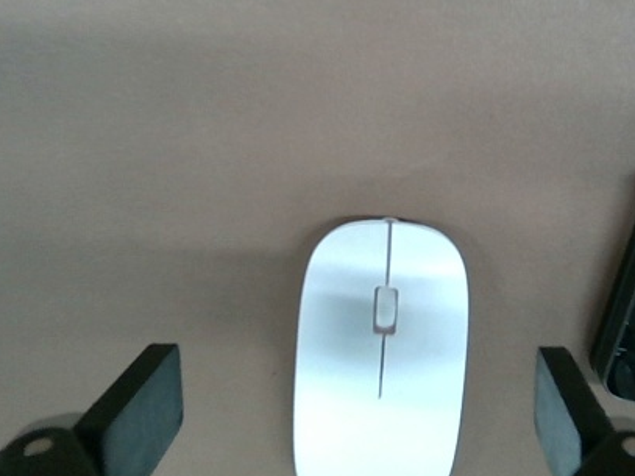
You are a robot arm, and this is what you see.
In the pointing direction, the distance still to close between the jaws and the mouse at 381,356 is three centimetres.
